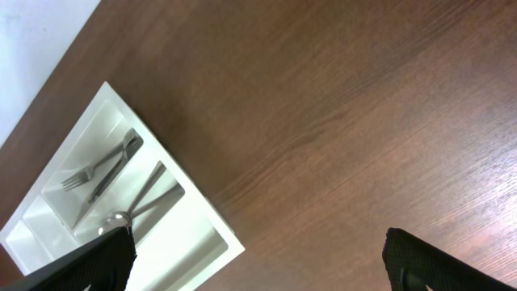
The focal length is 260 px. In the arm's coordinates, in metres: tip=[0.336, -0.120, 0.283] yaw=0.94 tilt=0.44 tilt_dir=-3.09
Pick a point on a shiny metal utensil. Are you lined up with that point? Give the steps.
Shiny metal utensil: at (133, 141)
Going straight down, the gripper lands at: (316, 152)
Error right in the picture ≈ -0.305 m
Error up in the picture ≈ 0.007 m
Picture right, in the arm's axes = (cos(yaw), sin(yaw)) = (cos(0.94), sin(0.94)) = (0.590, 0.808)
Picture up, in the arm's axes = (-sin(yaw), cos(yaw)) = (-0.808, 0.590)
Move = error right × picture right + error up × picture up = -0.305 × (0.590, 0.808) + 0.007 × (-0.808, 0.590) = (-0.186, -0.242) m
Target = tip + move = (0.336, -0.120) + (-0.186, -0.242) = (0.150, -0.362) m
Length of the move = √((-0.186)² + (-0.242)²) = 0.305 m
Lined up (within 0.02 m)? 0.305 ≥ 0.02, so no
